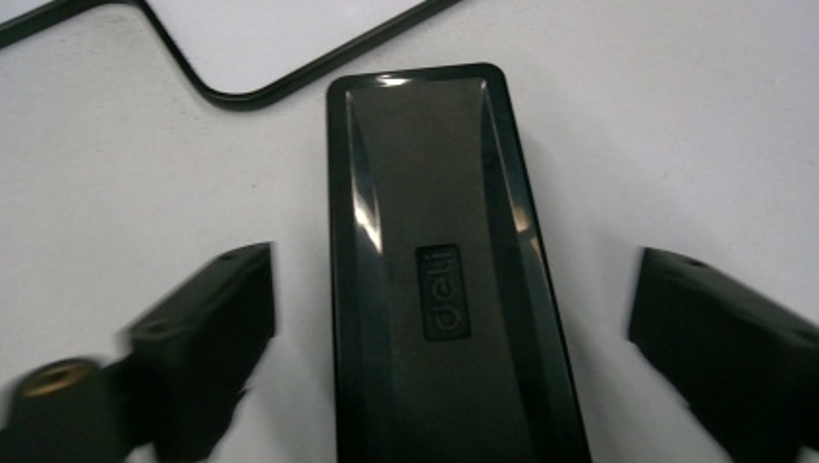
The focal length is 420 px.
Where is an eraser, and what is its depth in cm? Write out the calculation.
Pixel: (435, 269)
Edge pixels: (333, 269), (546, 262)
Size in the image = √((546 − 333)² + (269 − 262)²) = 213 px
Real size ≈ 4.8 cm
Depth = focal length × real size ÷ size in the image = 420 × 4.8 ÷ 213 = 9.5 cm
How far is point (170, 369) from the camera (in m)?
0.055
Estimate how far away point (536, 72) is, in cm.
14.7
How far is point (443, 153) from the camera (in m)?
0.105
